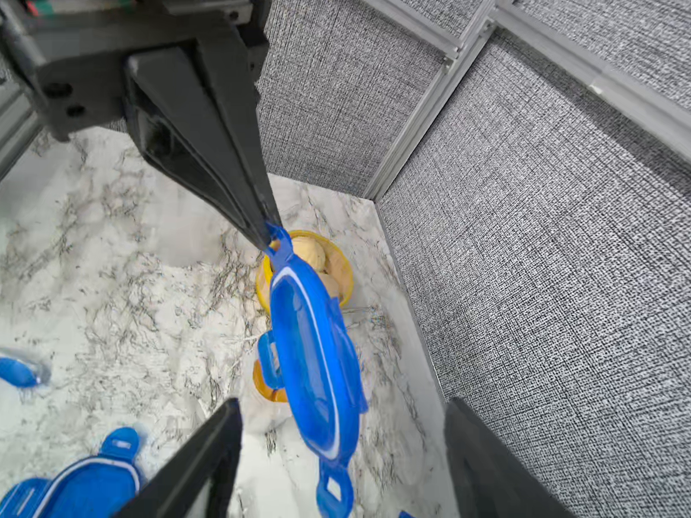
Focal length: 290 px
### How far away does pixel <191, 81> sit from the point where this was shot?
Approximately 108 mm.

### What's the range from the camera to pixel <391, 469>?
Approximately 440 mm.

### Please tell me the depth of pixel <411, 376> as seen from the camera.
Approximately 557 mm.

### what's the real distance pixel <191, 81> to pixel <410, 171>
Approximately 774 mm.

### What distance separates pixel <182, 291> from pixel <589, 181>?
Approximately 640 mm.

